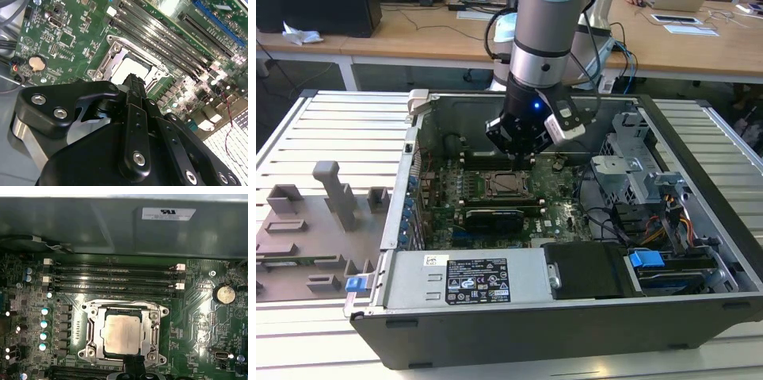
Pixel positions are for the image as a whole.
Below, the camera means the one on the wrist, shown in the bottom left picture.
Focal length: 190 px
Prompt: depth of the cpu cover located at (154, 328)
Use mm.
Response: 215 millimetres

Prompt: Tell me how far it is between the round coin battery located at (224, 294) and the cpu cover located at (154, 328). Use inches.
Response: 3.4 inches

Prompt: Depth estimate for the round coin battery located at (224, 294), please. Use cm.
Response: 21.4 centimetres

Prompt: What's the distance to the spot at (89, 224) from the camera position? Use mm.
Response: 140 millimetres

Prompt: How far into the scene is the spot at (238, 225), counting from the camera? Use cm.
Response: 12.7 centimetres

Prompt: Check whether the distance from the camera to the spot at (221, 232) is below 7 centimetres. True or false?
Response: false

